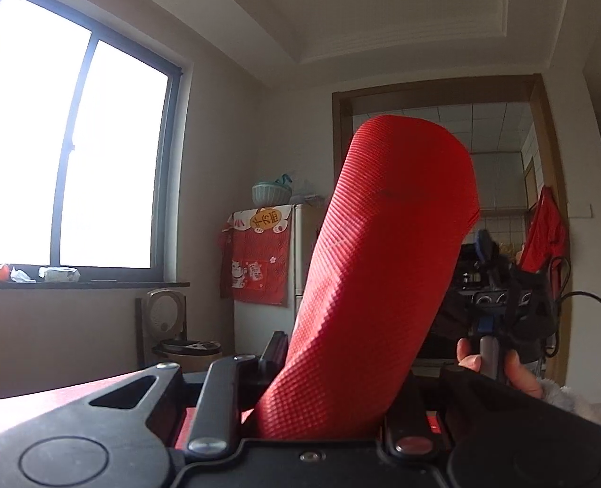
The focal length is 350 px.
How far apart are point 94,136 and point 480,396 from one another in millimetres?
1933

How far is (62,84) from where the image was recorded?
131.1 cm

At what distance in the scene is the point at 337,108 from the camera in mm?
2421

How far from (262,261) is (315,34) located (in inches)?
64.41

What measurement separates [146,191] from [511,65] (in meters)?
2.69

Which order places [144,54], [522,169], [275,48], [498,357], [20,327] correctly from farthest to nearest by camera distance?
1. [522,169]
2. [275,48]
3. [144,54]
4. [20,327]
5. [498,357]

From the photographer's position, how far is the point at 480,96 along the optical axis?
235.2 cm

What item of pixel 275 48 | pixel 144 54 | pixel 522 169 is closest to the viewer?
pixel 144 54

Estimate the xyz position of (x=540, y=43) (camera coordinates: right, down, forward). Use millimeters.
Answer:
(1661, -1443, 1752)

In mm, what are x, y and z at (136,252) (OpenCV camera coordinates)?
(-906, 40, 1803)

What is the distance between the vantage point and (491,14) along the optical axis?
1.76 m

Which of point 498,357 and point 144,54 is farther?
point 144,54

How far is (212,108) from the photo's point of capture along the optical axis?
2190 millimetres

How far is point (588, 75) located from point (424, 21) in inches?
55.45

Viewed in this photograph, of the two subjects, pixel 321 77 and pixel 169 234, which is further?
pixel 321 77

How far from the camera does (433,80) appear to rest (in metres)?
2.28

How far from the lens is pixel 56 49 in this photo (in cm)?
123.8

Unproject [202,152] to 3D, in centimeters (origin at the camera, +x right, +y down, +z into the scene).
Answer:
(-61.4, -57.4, 210.3)

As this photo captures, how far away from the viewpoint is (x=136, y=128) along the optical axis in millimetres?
1805

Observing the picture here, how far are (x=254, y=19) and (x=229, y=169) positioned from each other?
1.03 metres

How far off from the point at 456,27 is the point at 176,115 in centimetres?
195.0

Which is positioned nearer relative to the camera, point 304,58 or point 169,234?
point 169,234

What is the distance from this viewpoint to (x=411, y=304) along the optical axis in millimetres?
78
